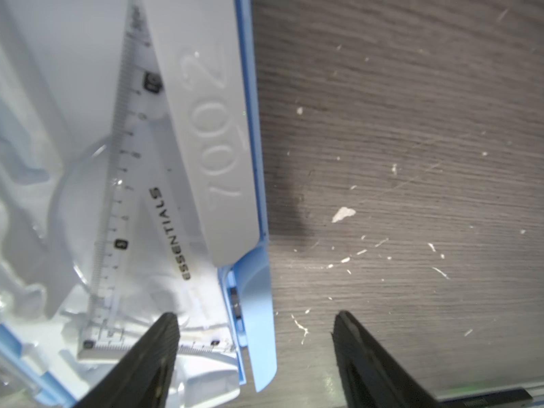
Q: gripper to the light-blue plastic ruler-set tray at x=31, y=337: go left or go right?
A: Left.
